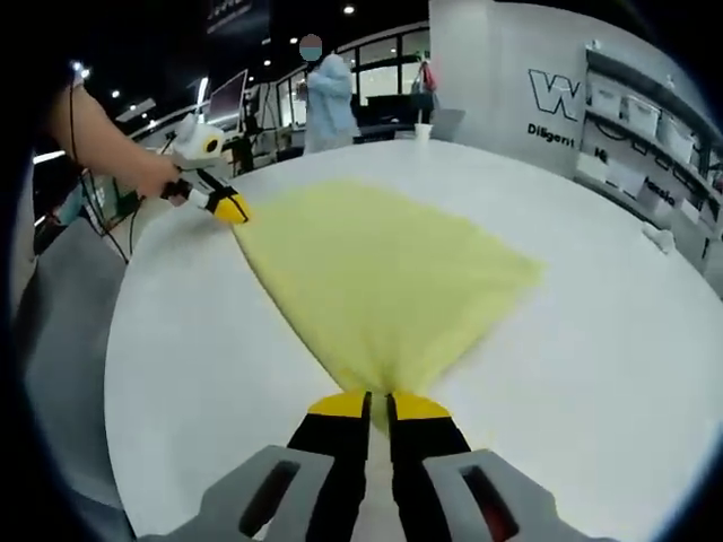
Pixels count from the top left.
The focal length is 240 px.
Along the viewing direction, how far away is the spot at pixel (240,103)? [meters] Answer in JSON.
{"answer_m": 0.515}

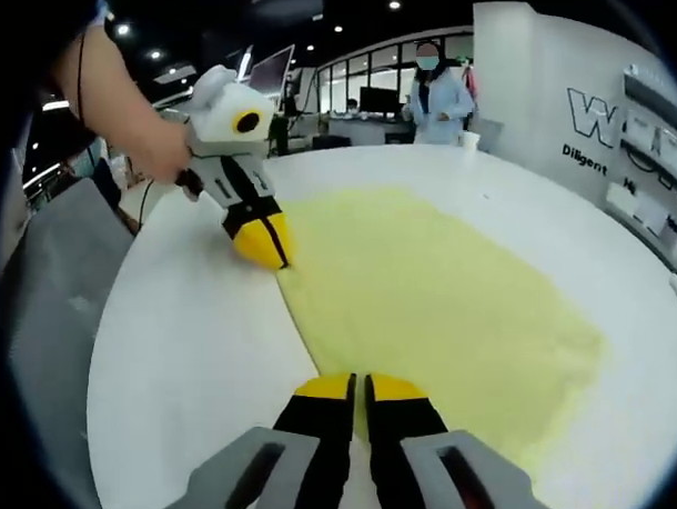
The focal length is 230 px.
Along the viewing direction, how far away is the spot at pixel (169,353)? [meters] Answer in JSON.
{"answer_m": 0.130}

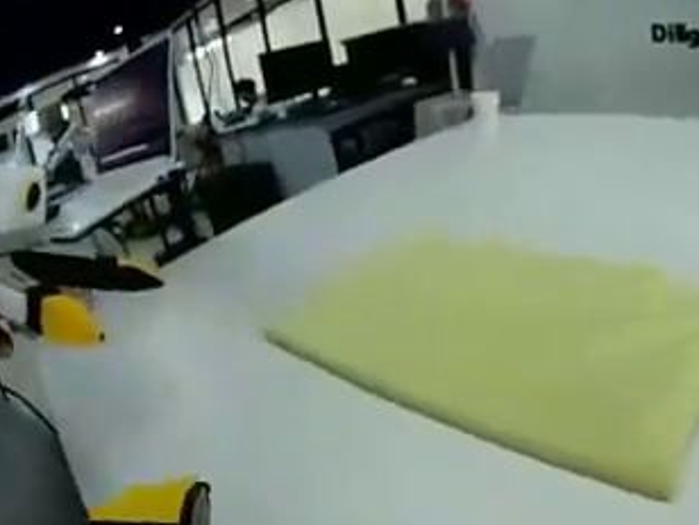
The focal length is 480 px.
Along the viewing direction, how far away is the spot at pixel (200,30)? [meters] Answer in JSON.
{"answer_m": 5.862}

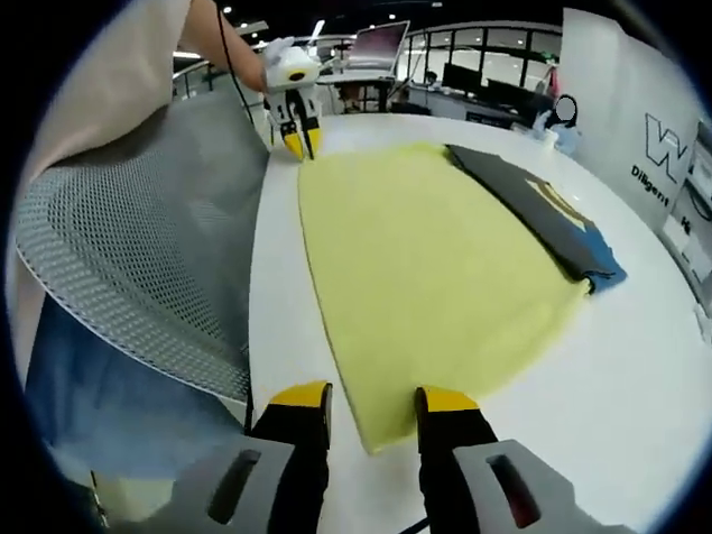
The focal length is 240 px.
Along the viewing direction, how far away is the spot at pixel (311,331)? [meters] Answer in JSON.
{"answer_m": 0.145}

